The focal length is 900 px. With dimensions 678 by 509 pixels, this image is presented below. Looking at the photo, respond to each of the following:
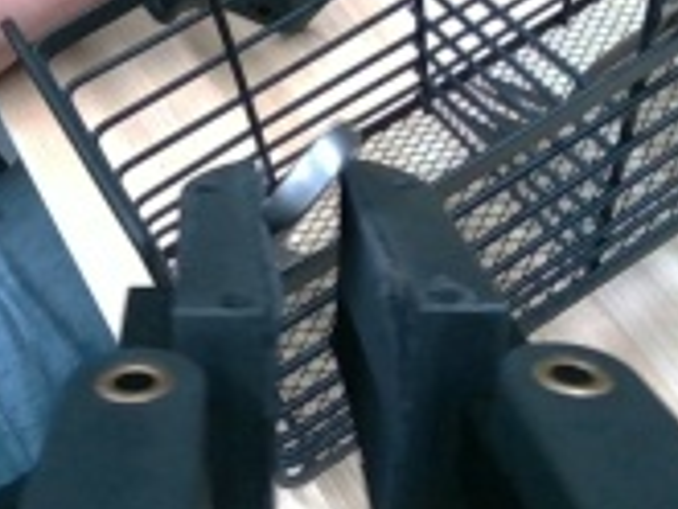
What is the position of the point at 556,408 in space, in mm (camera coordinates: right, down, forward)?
(15, 11, 68)

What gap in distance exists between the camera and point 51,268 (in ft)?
1.250

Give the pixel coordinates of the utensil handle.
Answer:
[306, 174]

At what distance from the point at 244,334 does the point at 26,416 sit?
0.312 meters

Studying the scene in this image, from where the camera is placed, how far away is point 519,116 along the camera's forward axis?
30.1cm

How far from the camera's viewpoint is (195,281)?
81 millimetres

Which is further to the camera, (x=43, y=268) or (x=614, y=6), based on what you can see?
(x=43, y=268)

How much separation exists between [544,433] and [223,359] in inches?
1.03

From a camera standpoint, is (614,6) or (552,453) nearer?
(552,453)

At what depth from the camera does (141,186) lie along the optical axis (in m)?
0.317

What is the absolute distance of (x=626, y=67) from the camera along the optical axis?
0.162m

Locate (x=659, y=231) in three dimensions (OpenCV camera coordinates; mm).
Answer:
(84, -7, 251)

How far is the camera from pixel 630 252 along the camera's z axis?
0.818ft

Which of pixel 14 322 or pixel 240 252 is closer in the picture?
pixel 240 252

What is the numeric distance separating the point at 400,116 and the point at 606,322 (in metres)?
0.095

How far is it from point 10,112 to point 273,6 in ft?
0.375

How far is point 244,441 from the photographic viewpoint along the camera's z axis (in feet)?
0.259

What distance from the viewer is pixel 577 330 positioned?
0.274 m
